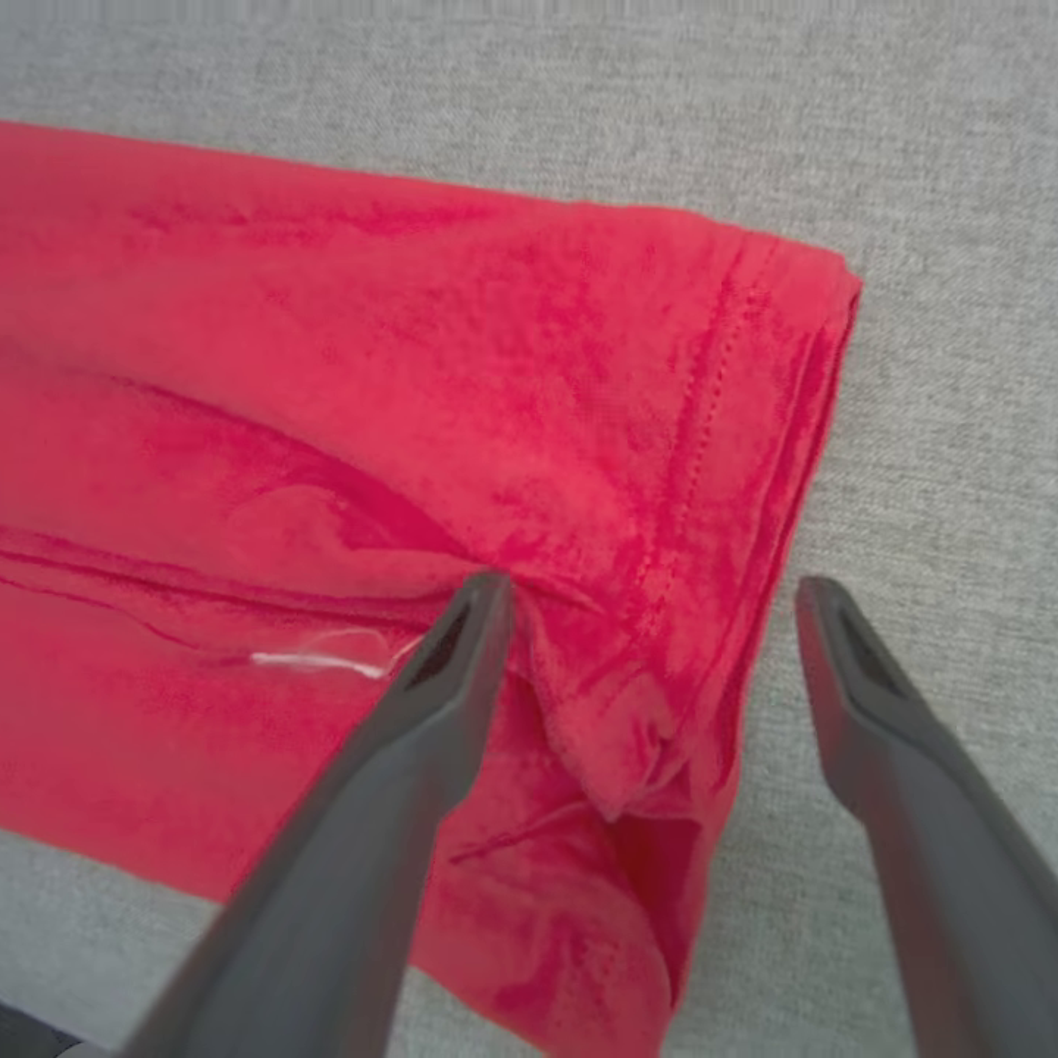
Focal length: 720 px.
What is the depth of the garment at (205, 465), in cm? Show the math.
Actual size ≈ 15.1 cm
Edges: (106, 860), (282, 163)
Size in pixels = √((282 - 106)² + (860 - 163)²) = 719 px
Distance from the camera = focal length · actual size / size in pixels = 720 · 15.1 / 719 = 15.1 cm
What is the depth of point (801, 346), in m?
0.12
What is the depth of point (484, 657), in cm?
8.9
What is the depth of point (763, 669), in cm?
12.9
